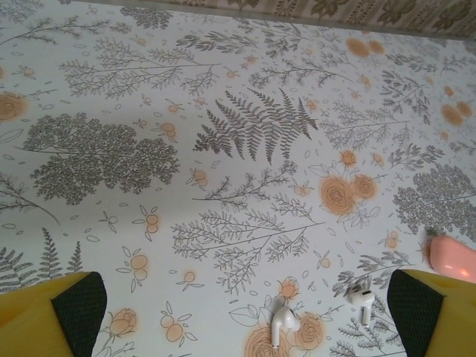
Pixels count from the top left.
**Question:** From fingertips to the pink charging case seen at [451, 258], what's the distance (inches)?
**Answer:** 12.3 in

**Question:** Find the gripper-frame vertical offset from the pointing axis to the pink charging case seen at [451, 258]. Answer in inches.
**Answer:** down: 5.4 in

